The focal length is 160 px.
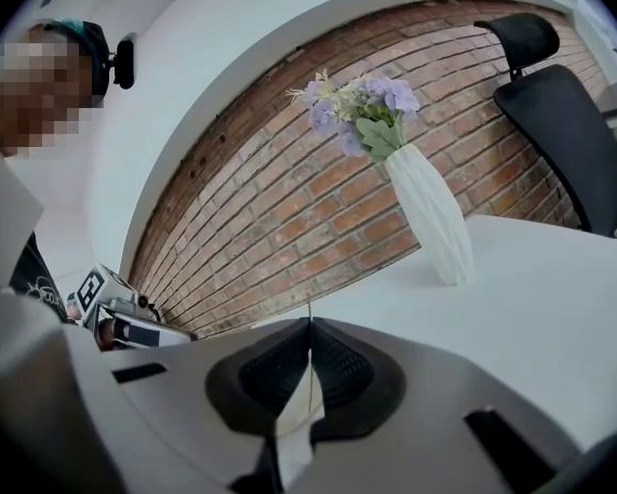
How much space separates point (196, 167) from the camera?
0.53 meters

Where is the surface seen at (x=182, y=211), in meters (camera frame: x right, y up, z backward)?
(-0.555, 0.151, -0.602)

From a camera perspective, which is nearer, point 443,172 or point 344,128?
point 344,128

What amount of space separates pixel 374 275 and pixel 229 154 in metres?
0.60

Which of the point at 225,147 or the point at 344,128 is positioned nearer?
the point at 344,128

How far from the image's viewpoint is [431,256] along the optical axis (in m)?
0.22

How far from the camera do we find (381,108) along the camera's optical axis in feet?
0.48

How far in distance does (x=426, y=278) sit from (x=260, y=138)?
568 mm

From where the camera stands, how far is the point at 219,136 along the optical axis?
472 millimetres

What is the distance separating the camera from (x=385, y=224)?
0.40 metres

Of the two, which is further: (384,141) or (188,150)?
(188,150)

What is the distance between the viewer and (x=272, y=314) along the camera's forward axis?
0.57 meters

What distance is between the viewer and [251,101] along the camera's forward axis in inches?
16.18

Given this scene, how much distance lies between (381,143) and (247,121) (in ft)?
1.55

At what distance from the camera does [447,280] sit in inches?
8.21

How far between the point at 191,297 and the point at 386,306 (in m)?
0.87

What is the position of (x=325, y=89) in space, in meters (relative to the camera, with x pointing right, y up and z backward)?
(0.020, 0.185, -0.144)

